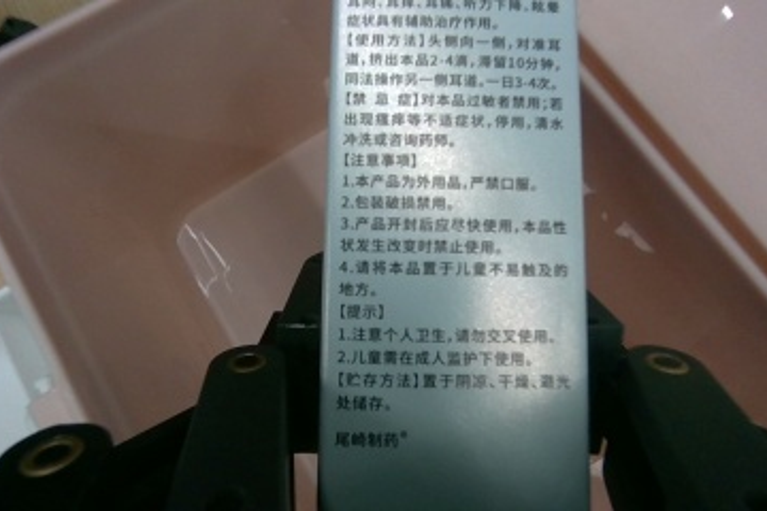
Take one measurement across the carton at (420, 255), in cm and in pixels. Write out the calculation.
Real size ≈ 4.0 cm
Endpoints: (324, 255), (584, 255)
Apparent size = 584 - 324 = 260 px
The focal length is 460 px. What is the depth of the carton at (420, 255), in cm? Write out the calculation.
Distance from the camera = focal length × real size / apparent size = 460 × 4.0 / 260 = 7.1 cm
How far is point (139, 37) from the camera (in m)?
0.15
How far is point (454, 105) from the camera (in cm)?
7.2
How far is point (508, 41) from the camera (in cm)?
7.3
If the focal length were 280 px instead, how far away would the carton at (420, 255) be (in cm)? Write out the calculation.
Distance from the camera = focal length × real size / apparent size = 280 × 4.0 / 260 = 4.3 cm
